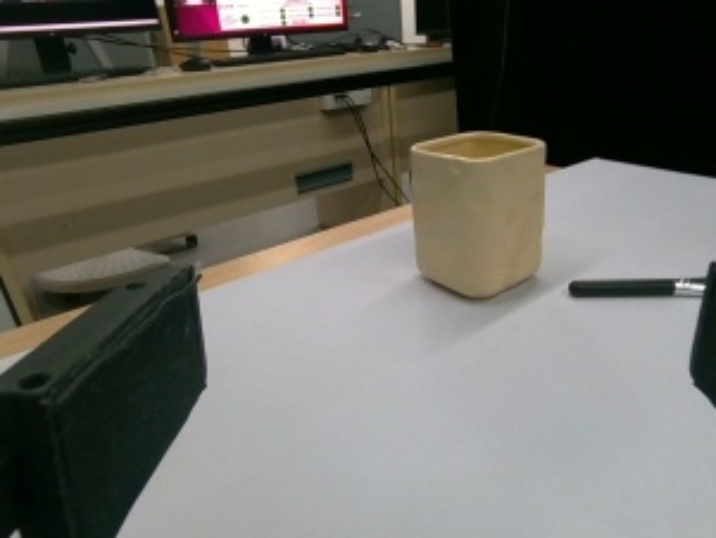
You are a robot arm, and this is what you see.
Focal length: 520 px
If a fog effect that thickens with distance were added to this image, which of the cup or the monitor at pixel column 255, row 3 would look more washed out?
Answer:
the monitor
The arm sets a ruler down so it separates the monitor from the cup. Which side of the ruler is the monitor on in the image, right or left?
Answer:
left
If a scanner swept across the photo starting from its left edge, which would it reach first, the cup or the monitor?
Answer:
the monitor
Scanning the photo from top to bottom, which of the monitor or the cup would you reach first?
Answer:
the monitor
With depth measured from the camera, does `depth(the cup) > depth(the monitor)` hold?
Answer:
no
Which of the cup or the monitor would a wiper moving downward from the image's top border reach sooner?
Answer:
the monitor
